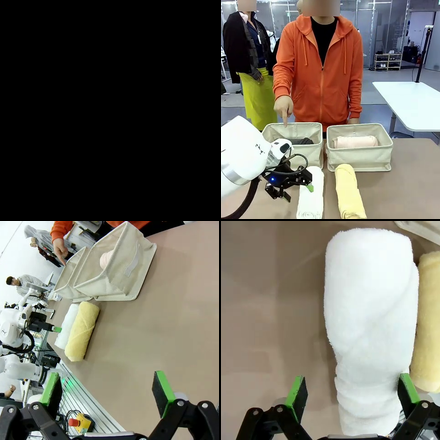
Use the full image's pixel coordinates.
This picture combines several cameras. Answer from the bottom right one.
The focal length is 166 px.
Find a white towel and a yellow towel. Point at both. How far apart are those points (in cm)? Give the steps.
White towel: at (370, 326), depth ~ 12.7 cm
Yellow towel: at (439, 322), depth ~ 19.6 cm
Gap across the image ~ 10.2 cm
Depth gap = 19.6 - 12.7 = 6.9 cm
Total distance = sqrt(gap across the image**2 + depth gap**2) = sqrt(10.2**2 + 6.9**2) = 12.3 cm
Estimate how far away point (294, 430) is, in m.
0.079
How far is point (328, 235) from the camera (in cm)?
15.5
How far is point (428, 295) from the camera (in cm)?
19.7
